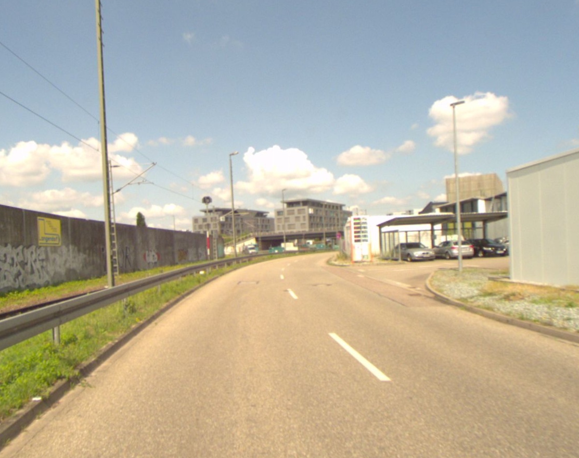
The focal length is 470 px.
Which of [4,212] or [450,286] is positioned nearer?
[450,286]

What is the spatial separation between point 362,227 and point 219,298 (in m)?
21.5

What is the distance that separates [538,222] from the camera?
13.7 m

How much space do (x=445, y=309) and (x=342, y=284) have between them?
7583 mm

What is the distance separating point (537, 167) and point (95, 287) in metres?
19.8

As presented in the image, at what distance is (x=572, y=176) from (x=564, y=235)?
4.58 ft

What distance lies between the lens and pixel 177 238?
51935 mm

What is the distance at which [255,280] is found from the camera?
2377 centimetres

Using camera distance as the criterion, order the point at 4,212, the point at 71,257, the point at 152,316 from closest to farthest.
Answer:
the point at 152,316 < the point at 4,212 < the point at 71,257

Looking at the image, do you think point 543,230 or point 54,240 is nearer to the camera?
point 543,230

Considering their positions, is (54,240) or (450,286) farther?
(54,240)

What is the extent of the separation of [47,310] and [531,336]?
44.6 ft

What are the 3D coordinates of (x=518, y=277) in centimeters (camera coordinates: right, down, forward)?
(629, 143, 1467)

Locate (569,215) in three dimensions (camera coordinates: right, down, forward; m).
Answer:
(6.40, -0.26, 12.47)

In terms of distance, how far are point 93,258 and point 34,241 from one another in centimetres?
809

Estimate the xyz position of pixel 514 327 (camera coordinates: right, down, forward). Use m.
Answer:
(4.05, 1.87, 9.55)

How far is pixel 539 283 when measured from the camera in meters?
13.7

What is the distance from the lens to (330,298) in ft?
49.9

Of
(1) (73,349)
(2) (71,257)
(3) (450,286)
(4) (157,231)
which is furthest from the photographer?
(4) (157,231)

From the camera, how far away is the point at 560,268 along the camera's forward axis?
42.1ft

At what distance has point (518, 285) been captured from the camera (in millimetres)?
14531

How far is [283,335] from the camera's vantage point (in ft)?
30.1

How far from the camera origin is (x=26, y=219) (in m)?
21.3
